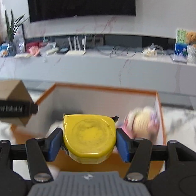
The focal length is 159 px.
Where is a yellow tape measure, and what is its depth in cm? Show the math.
Position in the image: (90, 137)
Opposite edges: (63, 139), (116, 139)
Span in pixels = 116 - 63 = 53 px
Actual span ≈ 4.2 cm
Depth = focal length · actual span / span in pixels = 159 · 4.2 / 53 = 12.6 cm
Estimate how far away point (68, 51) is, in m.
1.654
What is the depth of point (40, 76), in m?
1.774
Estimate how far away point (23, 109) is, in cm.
15.6
